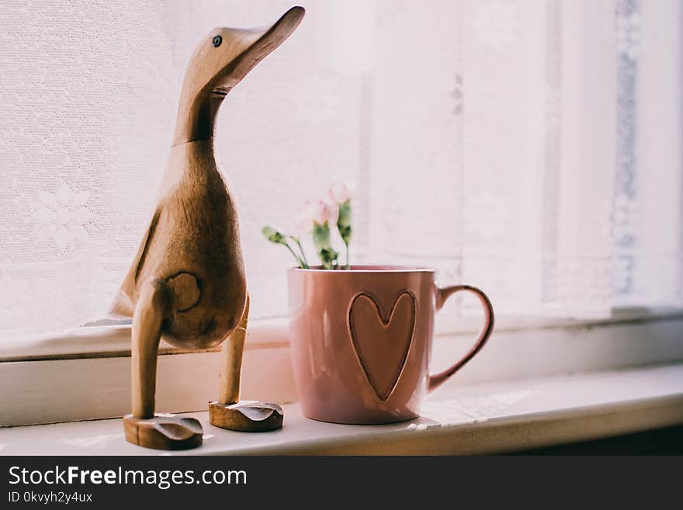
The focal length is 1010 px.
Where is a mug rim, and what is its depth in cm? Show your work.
Position in the image: (368, 268)
Opposite edges: (289, 270), (433, 268)
Apparent span = √((433 − 289)² + (270 − 268)²) = 144 px
Real span ≈ 9.5 cm
Distance from the camera = focal length × real span ÷ apparent span = 1010 × 9.5 ÷ 144 = 66.6 cm
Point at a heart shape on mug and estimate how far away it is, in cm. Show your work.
Position in the image: (382, 338)
Opposite edges: (376, 300), (381, 400)
Apparent span = √((381 − 376)² + (400 − 300)²) = 100 px
Real span ≈ 6.1 cm
Distance from the camera = focal length × real span ÷ apparent span = 1010 × 6.1 ÷ 100 = 61.6 cm
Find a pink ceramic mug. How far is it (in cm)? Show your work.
Position in the image: (369, 340)
Opposite edges: (294, 368), (487, 298)
Apparent span = √((487 − 294)² + (368 − 298)²) = 205 px
Real span ≈ 12.5 cm
Distance from the camera = focal length × real span ÷ apparent span = 1010 × 12.5 ÷ 205 = 61.6 cm
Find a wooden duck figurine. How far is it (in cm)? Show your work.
Position in the image: (195, 246)
Opposite edges: (164, 448), (229, 29)
Apparent span = √((229 − 164)² + (448 − 29)²) = 424 px
Real span ≈ 23.4 cm
Distance from the camera = focal length × real span ÷ apparent span = 1010 × 23.4 ÷ 424 = 55.7 cm
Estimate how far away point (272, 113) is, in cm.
66.4
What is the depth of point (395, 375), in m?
0.617
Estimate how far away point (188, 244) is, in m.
0.551
